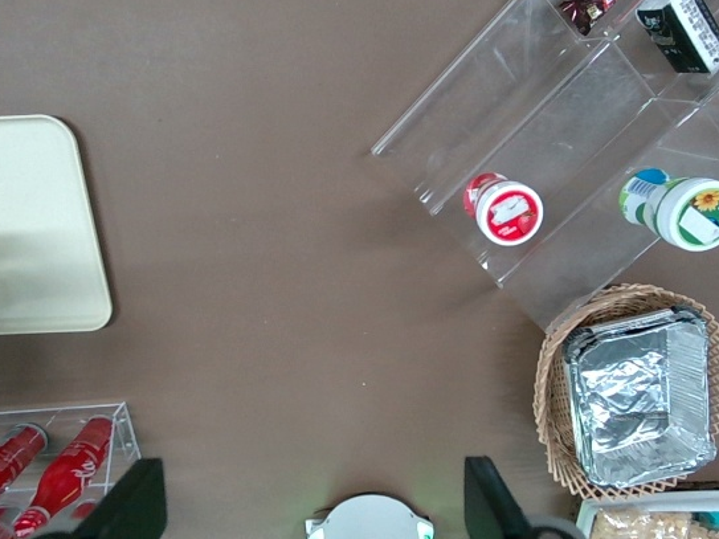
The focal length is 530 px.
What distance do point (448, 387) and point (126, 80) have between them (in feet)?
1.726

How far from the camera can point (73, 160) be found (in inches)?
22.91

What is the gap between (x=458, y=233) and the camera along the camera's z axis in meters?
0.622

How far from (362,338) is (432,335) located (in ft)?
0.291

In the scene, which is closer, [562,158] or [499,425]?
[562,158]

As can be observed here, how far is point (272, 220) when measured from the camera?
61.3 cm

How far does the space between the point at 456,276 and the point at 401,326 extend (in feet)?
0.302

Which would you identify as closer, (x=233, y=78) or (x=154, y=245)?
(x=233, y=78)

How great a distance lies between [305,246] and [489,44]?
295mm

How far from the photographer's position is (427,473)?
2.408 feet

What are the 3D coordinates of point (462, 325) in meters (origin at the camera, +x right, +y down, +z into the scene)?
(0.130, 0.070, 0.662)

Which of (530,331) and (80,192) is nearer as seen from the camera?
(80,192)

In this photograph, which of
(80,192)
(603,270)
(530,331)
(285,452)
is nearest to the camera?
(603,270)

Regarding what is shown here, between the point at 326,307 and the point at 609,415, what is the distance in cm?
35.4

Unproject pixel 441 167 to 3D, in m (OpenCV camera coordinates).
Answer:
(0.093, -0.115, 0.599)

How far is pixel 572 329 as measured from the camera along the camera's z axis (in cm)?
60.3

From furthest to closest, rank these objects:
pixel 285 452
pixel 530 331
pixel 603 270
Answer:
pixel 285 452, pixel 530 331, pixel 603 270

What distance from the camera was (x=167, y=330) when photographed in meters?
0.655

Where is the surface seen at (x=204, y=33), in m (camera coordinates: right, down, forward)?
(-0.161, -0.245, 0.551)

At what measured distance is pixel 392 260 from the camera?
0.630 metres

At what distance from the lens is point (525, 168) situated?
602 millimetres

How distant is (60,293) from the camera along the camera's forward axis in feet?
2.079

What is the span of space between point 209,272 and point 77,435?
0.879ft
